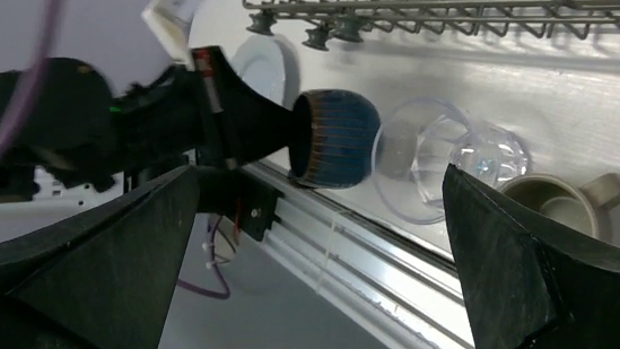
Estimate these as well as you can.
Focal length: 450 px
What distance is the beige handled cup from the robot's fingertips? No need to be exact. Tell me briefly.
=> About 19 cm straight-line.
